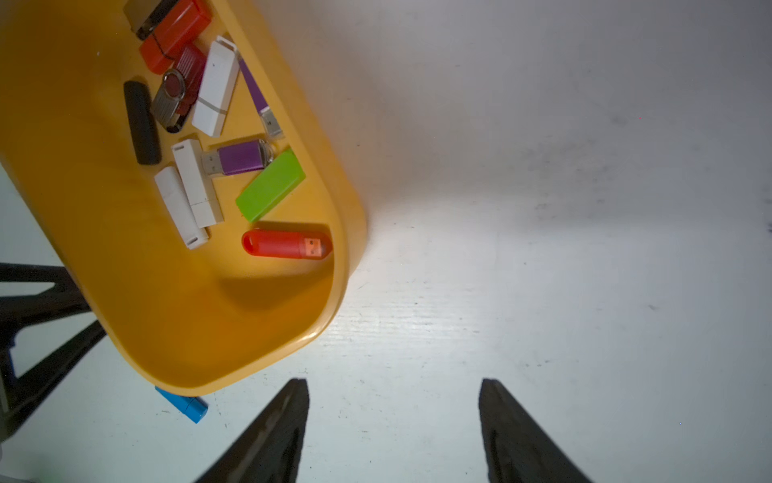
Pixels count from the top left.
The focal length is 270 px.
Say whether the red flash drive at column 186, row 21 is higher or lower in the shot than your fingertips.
higher
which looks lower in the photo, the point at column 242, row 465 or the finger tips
the point at column 242, row 465
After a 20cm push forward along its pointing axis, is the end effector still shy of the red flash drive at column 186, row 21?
no
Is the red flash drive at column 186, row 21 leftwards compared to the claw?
yes
